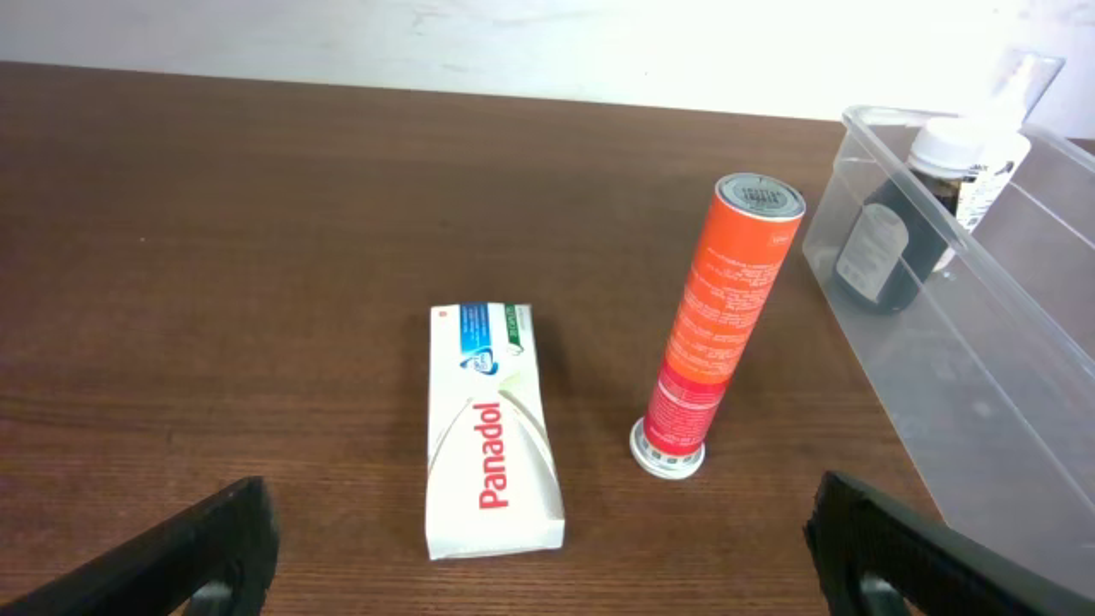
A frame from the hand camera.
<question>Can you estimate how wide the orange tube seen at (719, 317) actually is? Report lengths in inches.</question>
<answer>1.0</answer>
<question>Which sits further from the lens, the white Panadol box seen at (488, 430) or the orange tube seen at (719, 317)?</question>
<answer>white Panadol box</answer>
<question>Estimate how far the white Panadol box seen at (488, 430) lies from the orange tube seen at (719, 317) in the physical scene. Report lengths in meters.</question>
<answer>0.102</answer>
